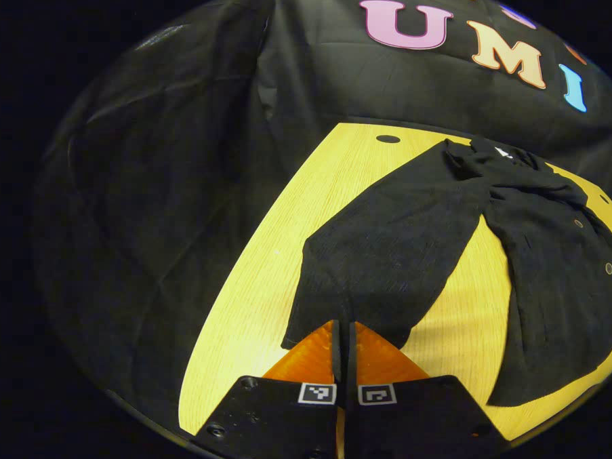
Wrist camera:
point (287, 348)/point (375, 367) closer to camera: point (375, 367)
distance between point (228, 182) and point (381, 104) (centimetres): 55.7
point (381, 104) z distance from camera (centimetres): 57.0
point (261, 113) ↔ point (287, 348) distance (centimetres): 73.7
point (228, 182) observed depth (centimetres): 53.9
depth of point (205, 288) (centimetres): 45.7
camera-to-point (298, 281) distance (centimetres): 17.1
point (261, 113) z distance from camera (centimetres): 61.7
